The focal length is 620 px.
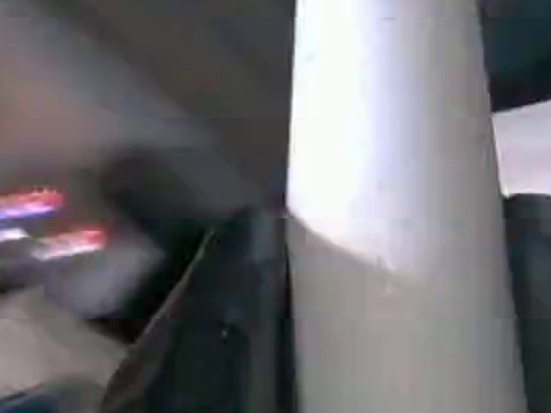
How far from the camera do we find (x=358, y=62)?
0.323 feet

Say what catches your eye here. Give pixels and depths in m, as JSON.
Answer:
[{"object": "leg", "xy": [385, 186], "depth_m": 0.089}]

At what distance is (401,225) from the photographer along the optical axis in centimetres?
8.6

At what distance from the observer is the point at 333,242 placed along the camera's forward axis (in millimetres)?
90

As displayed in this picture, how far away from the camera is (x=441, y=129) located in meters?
0.09

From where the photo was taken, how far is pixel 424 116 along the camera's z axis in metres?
0.09
